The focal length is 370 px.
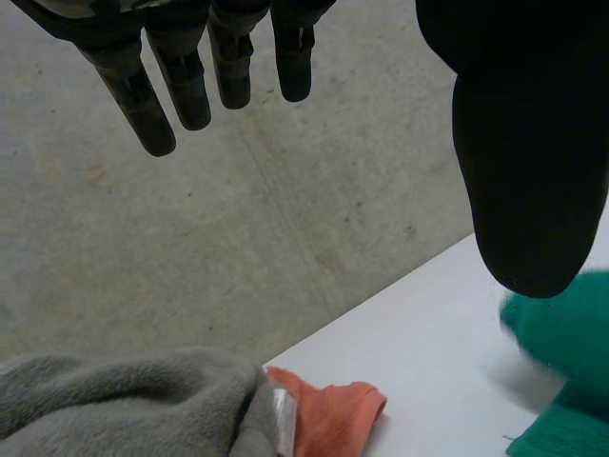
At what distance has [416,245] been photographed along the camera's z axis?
750mm

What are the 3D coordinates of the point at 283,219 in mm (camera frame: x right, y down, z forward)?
(-40, -22, 674)

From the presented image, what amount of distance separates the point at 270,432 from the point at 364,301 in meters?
0.465

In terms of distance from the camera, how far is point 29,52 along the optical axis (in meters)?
0.568

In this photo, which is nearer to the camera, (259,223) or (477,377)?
(477,377)

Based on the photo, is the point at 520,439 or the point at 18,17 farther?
the point at 18,17

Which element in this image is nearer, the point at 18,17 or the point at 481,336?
the point at 481,336

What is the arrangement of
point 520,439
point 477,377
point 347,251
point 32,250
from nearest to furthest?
point 520,439
point 477,377
point 32,250
point 347,251

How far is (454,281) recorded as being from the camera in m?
0.588

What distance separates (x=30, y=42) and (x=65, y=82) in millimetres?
73

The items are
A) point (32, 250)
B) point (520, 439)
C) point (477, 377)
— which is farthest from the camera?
point (32, 250)

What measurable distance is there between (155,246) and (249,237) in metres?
0.155

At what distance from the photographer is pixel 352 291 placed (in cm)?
70.7

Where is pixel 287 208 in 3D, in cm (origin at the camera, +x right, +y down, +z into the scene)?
(-3.2, -4.3, 67.7)

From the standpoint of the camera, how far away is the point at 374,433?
342 millimetres

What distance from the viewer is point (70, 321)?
0.571 m

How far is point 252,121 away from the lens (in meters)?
0.664

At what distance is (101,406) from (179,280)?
372 millimetres

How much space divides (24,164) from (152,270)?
247mm

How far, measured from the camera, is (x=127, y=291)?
59.5 centimetres

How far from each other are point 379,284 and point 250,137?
365 millimetres

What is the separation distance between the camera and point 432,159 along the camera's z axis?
76.9 cm

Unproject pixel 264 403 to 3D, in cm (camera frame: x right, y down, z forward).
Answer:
(-3.3, 13.5, 29.4)
